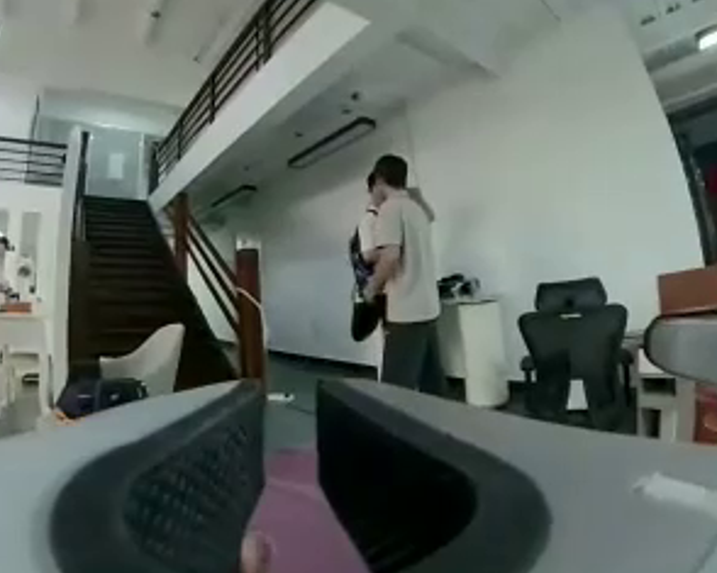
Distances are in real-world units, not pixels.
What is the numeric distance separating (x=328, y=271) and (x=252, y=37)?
264.2cm

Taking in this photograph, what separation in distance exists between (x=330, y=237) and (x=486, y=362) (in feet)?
7.22

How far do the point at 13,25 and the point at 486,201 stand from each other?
701.0 centimetres

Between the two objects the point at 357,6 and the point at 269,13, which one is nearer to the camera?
the point at 357,6

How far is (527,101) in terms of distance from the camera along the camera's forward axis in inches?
94.87

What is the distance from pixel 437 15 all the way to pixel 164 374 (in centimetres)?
239.0

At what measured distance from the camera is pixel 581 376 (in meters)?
1.82

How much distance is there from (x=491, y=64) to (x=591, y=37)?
2.421 feet

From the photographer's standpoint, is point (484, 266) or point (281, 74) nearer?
point (281, 74)

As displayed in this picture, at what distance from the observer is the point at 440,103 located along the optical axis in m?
2.92

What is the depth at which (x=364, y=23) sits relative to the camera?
1765mm

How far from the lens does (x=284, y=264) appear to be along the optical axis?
15.292 feet

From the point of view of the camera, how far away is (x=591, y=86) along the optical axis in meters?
2.09

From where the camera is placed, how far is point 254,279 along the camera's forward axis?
9.933 feet

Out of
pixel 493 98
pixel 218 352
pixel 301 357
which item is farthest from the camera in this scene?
pixel 301 357

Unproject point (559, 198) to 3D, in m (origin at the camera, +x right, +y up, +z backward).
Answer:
(1.380, 0.538, -2.376)

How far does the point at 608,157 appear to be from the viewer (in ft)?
6.93

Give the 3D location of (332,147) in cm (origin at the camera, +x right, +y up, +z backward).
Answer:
(-21.2, 128.3, -323.4)

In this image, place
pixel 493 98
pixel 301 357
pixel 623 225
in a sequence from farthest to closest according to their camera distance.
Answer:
pixel 301 357 → pixel 493 98 → pixel 623 225

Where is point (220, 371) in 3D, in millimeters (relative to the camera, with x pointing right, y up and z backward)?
(-1193, -798, -3156)

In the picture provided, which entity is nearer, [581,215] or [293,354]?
[581,215]

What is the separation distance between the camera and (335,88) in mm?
2814

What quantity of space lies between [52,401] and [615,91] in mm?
4439
